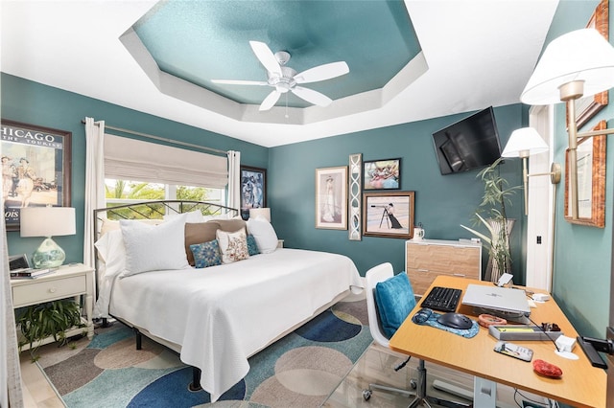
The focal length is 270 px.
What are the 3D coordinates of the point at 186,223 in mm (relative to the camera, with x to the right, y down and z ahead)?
(-1382, 226, 3121)

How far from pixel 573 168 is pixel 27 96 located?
13.4ft

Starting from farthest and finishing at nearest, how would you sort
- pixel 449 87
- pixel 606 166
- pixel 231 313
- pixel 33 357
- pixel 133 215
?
1. pixel 133 215
2. pixel 449 87
3. pixel 33 357
4. pixel 231 313
5. pixel 606 166

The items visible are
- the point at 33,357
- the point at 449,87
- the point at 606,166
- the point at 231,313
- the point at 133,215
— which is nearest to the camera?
the point at 606,166

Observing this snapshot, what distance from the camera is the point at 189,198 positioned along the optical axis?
13.5 feet

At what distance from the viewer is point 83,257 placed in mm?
2926

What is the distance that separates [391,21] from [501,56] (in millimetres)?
958

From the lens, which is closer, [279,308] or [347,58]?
[279,308]

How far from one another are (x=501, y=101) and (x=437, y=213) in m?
1.53

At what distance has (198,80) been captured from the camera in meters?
3.21

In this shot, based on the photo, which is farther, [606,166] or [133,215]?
[133,215]

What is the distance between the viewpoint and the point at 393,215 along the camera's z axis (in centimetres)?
407

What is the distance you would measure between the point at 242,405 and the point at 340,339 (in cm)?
111

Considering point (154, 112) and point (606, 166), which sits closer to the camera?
point (606, 166)

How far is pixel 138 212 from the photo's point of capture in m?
3.51

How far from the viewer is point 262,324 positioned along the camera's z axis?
2.05 meters

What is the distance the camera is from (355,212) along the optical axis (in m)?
4.45

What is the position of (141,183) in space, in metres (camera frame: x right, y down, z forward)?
(-2.18, -0.27, 3.58)

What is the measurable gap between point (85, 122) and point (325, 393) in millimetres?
3511

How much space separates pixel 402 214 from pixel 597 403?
3.29 metres

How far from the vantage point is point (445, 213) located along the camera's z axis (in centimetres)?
370

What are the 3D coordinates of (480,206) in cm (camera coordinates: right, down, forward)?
(221, 3, 346)

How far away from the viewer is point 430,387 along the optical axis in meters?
1.92
